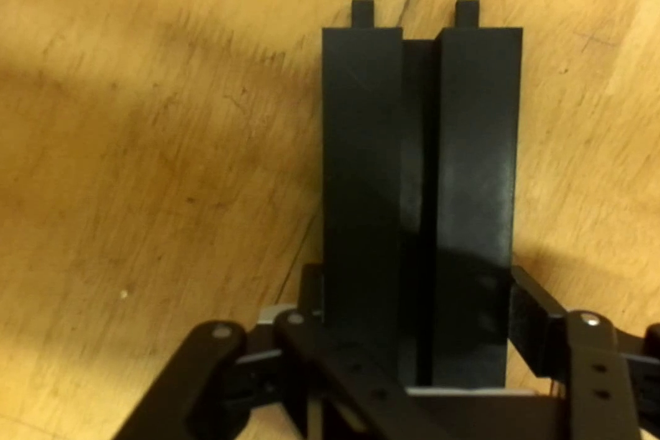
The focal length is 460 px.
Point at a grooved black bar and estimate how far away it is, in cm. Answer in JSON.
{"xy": [480, 51], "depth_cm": 14.5}
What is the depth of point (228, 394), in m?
0.108
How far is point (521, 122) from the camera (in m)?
0.164
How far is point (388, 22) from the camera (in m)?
0.159
